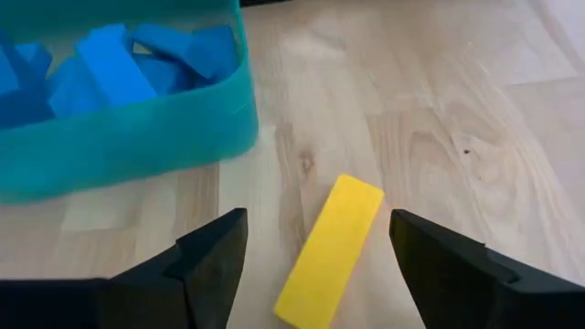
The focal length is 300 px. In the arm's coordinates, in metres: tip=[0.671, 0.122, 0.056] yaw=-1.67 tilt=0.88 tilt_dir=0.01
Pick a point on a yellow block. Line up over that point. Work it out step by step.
Yellow block: pixel (307, 302)
Going straight down, the gripper lands at: (326, 241)
Error right in the picture ≈ -0.009 m
Error up in the picture ≈ -0.026 m
Picture right, in the arm's axes = (cos(yaw), sin(yaw)) = (cos(-1.67), sin(-1.67)) = (-0.099, -0.995)
Picture up, in the arm's axes = (-sin(yaw), cos(yaw)) = (0.995, -0.099)
Move = error right × picture right + error up × picture up = -0.009 × (-0.099, -0.995) + (-0.026) × (0.995, -0.099) = (-0.025, 0.012) m
Goal = tip + move = (0.671, 0.122) + (-0.025, 0.012) = (0.646, 0.134) m
Distance to move = √((-0.025)² + 0.012²) = 0.028 m
Lined up already (within 0.02 m)? 0.028 ≥ 0.02, so no
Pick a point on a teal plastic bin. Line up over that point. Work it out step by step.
Teal plastic bin: pixel (187, 129)
Going straight down, the gripper lands at: (326, 241)
Error right in the picture ≈ -0.068 m
Error up in the picture ≈ 0.054 m
Picture right, in the arm's axes = (cos(yaw), sin(yaw)) = (cos(-1.67), sin(-1.67)) = (-0.099, -0.995)
Picture up, in the arm's axes = (-sin(yaw), cos(yaw)) = (0.995, -0.099)
Move = error right × picture right + error up × picture up = -0.068 × (-0.099, -0.995) + 0.054 × (0.995, -0.099) = (0.060, 0.062) m
Goal = tip + move = (0.671, 0.122) + (0.060, 0.062) = (0.731, 0.184) m
Distance to move = √(0.060² + 0.062²) = 0.086 m
Lined up already (within 0.02 m)? 0.086 ≥ 0.02, so no
